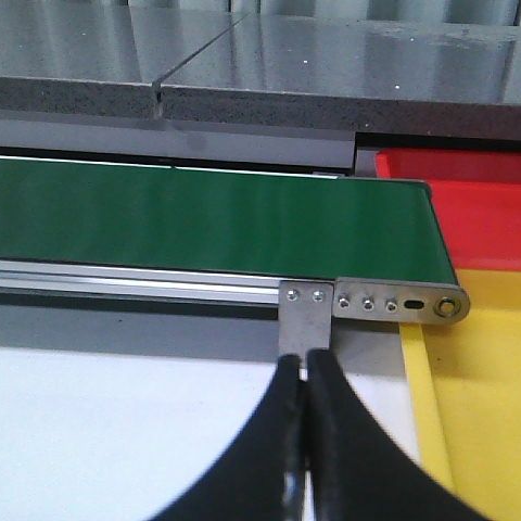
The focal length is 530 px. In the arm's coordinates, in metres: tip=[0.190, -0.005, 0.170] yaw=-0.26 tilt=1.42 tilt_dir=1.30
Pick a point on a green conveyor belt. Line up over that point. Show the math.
Green conveyor belt: at (24, 211)
Spot straight below the gripper: below the picture
Offset right in the picture: about -0.197 m
Offset up in the picture: about 0.260 m
Picture right, in the arm's axes = (cos(yaw), sin(yaw)) = (cos(-0.26), sin(-0.26)) = (0.966, -0.257)
Picture up, in the arm's axes = (-sin(yaw), cos(yaw)) = (0.257, 0.966)
Move = offset right * picture right + offset up * picture up = -0.197 * (0.966, -0.257) + 0.260 * (0.257, 0.966) = (-0.123, 0.302) m
Target = tip + move = (0.190, -0.005) + (-0.123, 0.302) = (0.067, 0.297) m
Distance to move = sqrt((-0.123)^2 + 0.302^2) = 0.326 m
Lined up to begin with (within 0.02 m)? 0.326 >= 0.02, so no
